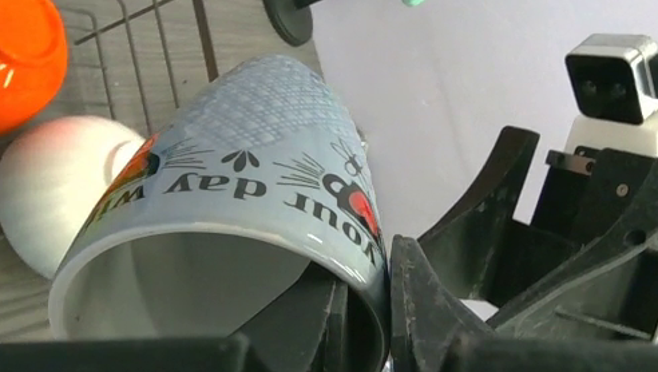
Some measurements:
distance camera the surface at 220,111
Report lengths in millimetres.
131 millimetres
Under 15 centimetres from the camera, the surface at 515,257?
nope
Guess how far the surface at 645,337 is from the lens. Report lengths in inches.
9.4 inches
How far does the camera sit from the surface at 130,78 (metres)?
0.529 metres
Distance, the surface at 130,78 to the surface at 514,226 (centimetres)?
37.1 centimetres
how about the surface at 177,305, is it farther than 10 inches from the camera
nope
